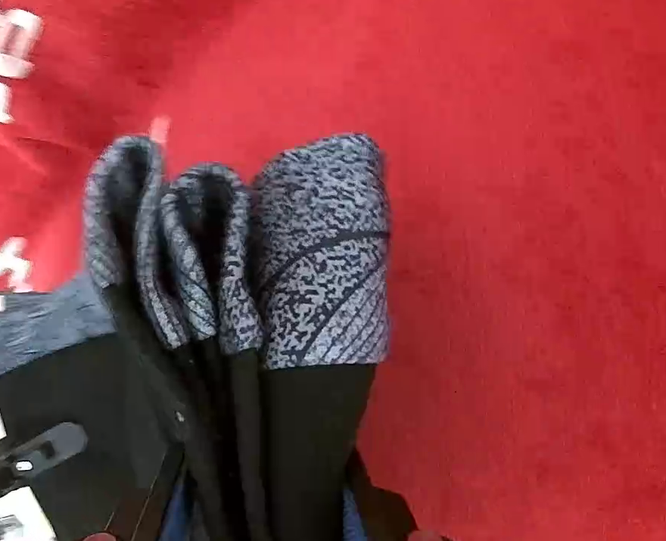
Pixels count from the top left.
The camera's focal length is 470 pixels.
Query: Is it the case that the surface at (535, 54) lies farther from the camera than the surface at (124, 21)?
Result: nope
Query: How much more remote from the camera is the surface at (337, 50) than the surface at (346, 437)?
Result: Taking the surface at (346, 437) as the reference, the surface at (337, 50) is farther away by 4.5 in.
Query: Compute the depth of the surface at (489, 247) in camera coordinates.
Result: The surface at (489, 247) lies at roughly 6.1 in from the camera.
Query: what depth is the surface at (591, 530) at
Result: The camera is separated from the surface at (591, 530) by 4.4 in.
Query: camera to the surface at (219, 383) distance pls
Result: From the viewpoint of this photo, the surface at (219, 383) is 3.9 in away.
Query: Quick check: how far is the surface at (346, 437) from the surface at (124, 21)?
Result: A straight line from the surface at (346, 437) to the surface at (124, 21) would be 11.6 in long.
